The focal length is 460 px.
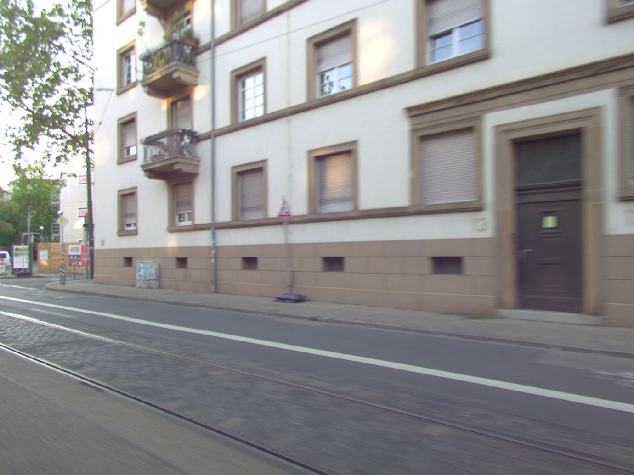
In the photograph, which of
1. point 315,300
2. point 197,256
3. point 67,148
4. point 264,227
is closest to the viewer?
point 315,300

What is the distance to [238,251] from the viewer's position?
1527 centimetres

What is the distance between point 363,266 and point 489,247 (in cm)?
329

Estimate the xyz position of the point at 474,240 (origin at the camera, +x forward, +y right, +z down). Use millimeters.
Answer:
(10056, 3435, 62)

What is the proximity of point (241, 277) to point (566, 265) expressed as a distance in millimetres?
9589

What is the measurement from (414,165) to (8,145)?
23.8 meters

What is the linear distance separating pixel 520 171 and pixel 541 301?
266 cm

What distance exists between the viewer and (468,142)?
10.4 m

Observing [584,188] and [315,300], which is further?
[315,300]

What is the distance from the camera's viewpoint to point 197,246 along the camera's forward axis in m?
16.8

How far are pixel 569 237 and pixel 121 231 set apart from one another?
1810cm

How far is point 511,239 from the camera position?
376 inches

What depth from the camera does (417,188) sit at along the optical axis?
11018 mm

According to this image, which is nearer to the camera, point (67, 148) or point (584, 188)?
point (584, 188)

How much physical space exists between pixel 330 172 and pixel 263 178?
2.82 m

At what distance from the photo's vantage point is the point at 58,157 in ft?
100

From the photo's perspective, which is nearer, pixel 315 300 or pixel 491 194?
pixel 491 194

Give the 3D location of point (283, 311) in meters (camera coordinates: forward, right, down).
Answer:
(11.42, -0.84, 1.80)

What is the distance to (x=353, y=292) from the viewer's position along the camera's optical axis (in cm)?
1214

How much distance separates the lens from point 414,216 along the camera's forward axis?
11.0 meters

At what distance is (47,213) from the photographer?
6970 centimetres

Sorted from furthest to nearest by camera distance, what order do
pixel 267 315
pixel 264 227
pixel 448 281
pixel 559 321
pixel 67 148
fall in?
1. pixel 67 148
2. pixel 264 227
3. pixel 267 315
4. pixel 448 281
5. pixel 559 321

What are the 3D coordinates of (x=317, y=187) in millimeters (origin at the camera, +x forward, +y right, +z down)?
(13234, 15, -1388)
